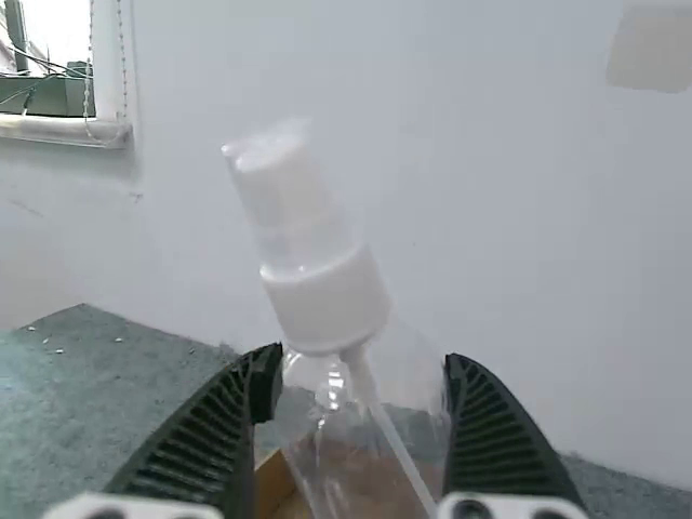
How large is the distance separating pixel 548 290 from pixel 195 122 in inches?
16.23

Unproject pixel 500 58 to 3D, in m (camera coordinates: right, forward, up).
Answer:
(0.118, 0.402, 0.166)

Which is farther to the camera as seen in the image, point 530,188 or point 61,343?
point 61,343

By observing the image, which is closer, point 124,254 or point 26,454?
point 26,454

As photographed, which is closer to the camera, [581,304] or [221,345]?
[581,304]

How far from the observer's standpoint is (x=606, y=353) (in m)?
0.423

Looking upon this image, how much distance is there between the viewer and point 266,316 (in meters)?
0.578

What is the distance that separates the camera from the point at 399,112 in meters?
0.449

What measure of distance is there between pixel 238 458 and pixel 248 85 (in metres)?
0.482

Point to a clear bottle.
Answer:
(357, 454)

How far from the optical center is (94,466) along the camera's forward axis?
0.424 meters

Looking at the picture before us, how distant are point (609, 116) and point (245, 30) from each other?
34.9 cm

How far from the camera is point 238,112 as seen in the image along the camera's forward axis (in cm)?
52.3

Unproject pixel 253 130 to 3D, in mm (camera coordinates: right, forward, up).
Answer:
(-109, 519, 138)

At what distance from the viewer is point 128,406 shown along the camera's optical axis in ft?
1.662

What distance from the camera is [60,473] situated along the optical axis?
414 mm

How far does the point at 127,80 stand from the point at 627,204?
0.545 metres

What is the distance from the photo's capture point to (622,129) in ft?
1.238
